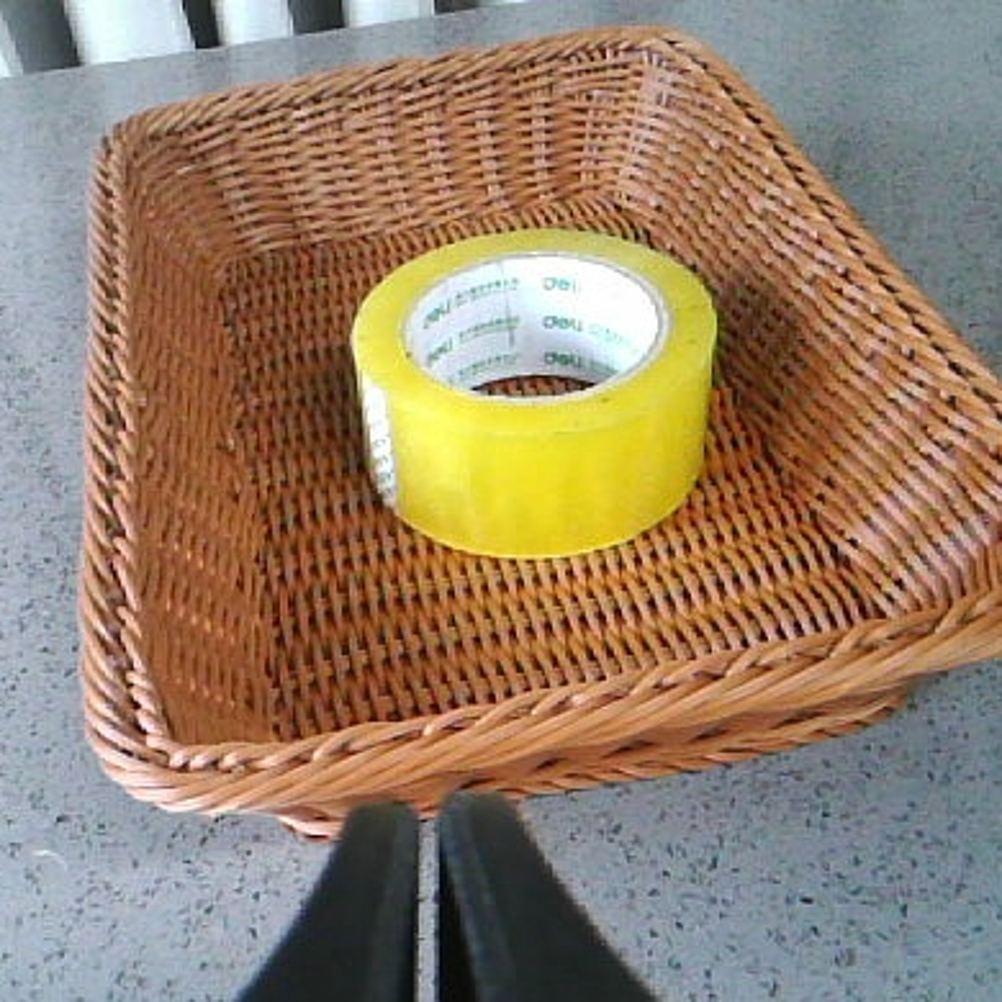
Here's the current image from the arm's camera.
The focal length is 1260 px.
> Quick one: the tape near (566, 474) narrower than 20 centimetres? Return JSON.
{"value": true}
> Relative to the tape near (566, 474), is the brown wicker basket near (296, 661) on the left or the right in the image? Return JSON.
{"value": "left"}
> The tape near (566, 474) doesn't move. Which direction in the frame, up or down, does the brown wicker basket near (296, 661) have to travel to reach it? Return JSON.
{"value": "up"}
